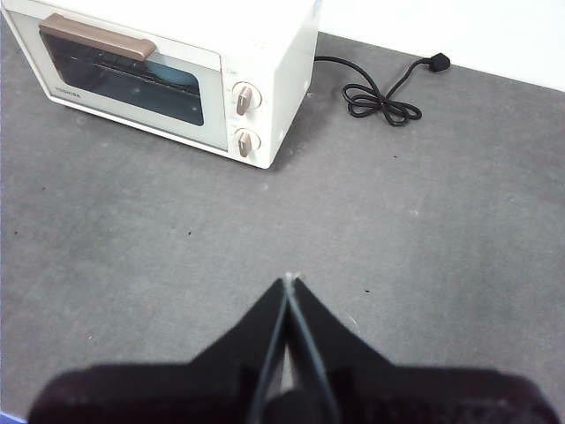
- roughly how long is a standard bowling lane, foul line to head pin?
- About 18 m (60 ft).
- Identify the one closer to the camera: the point at 144,299 or the point at 348,334. Tell me briefly.
- The point at 348,334, it seems.
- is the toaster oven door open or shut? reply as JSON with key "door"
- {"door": "shut"}
- depth from camera for the spot seen at 171,71
Tell me briefly.
- Estimated at 486 mm.
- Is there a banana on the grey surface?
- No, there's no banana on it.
- The point at 45,13 is less than 900 mm from camera, true?
- yep
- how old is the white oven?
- Can't tell from a photo.
